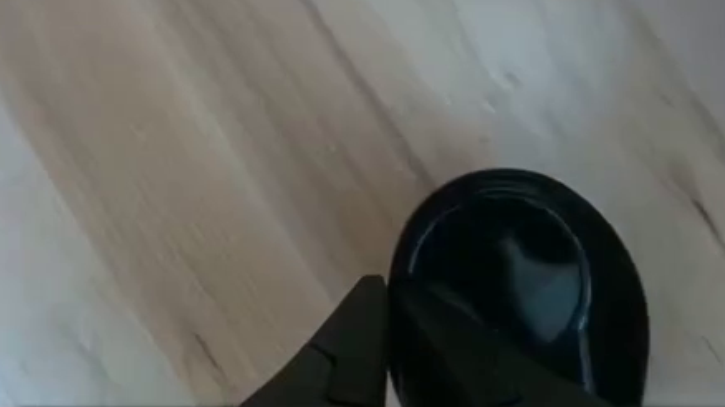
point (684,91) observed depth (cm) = 10
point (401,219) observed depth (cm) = 11
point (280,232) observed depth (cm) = 12
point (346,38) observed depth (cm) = 11
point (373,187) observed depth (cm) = 11
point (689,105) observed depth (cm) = 10
